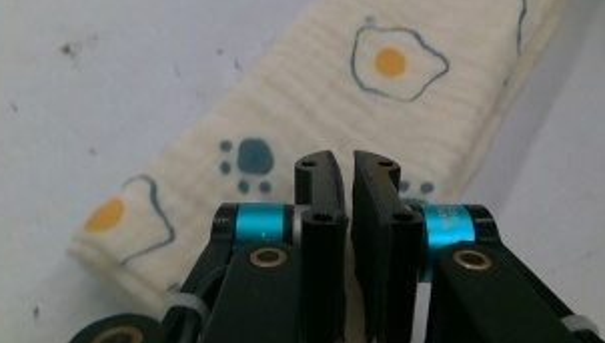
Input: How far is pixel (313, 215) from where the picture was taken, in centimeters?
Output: 7.9 cm from the camera.
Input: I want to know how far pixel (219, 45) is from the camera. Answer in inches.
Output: Roughly 6.2 in from the viewpoint.
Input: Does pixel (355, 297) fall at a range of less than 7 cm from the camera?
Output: no
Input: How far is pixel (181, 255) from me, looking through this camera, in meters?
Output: Roughly 0.091 m.
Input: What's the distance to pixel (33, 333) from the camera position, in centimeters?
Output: Roughly 10.8 cm from the viewpoint.
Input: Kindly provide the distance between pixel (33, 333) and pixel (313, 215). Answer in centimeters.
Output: Somewhere around 8.2 cm.
